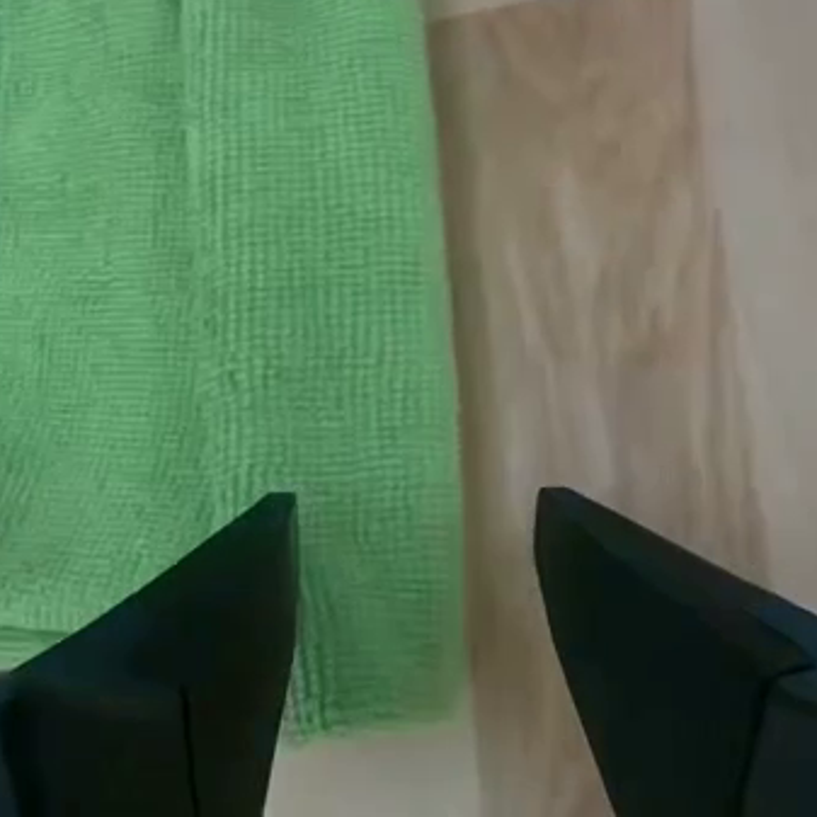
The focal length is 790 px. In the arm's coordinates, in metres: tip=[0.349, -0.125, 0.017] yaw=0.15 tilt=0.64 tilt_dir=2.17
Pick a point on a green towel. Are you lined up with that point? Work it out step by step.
Green towel: at (280, 369)
Where the gripper would land if lowered straight down: (423, 526)
Gap right in the image ≈ -0.021 m
Gap up in the image ≈ 0.023 m
Image right, in the arm's axes = (cos(yaw), sin(yaw)) = (cos(0.15), sin(0.15)) = (0.989, 0.149)
Image up, in the arm's axes = (-sin(yaw), cos(yaw)) = (-0.149, 0.989)
Move = gap right × image right + gap up × image up = -0.021 × (0.989, 0.149) + 0.023 × (-0.149, 0.989) = (-0.024, 0.020) m
New position = tip + move = (0.349, -0.125) + (-0.024, 0.020) = (0.325, -0.105) m
Length of the move = √((-0.024)² + 0.020²) = 0.031 m
Lined up (within 0.02 m)? 0.031 ≥ 0.02, so no
